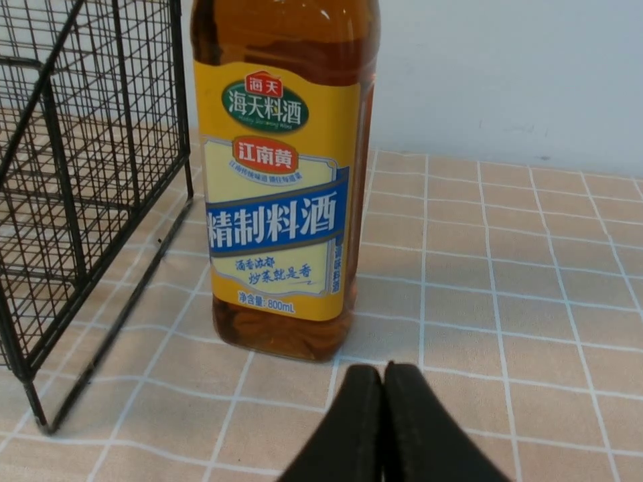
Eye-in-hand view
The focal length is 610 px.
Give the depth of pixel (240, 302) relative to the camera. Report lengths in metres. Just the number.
0.347
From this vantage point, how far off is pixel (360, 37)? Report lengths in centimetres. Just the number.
25.7
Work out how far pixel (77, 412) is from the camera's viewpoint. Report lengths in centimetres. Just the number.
31.7
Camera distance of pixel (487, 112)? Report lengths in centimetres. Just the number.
57.6
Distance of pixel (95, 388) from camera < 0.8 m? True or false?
true
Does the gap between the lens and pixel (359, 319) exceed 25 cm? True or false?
true
